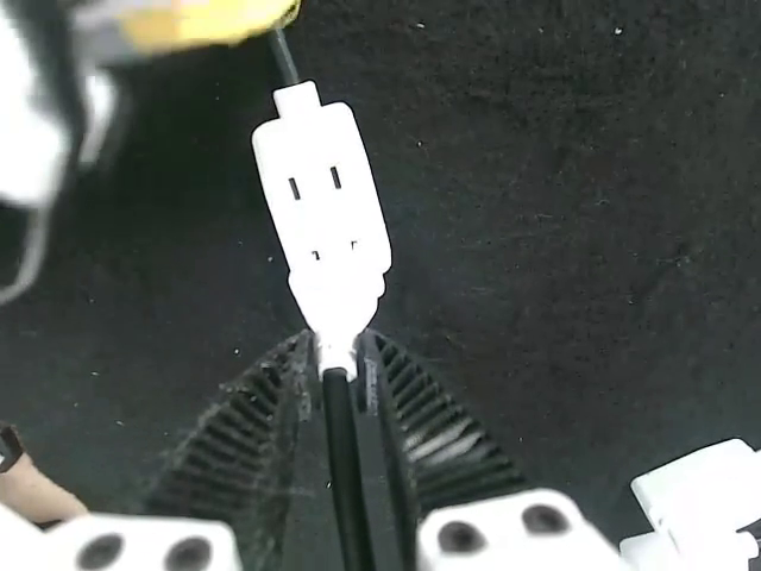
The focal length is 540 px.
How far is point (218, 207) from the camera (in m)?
0.171
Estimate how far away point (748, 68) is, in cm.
16.7
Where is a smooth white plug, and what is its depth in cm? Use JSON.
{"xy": [315, 175], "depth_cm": 14.3}
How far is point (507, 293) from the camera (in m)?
0.192
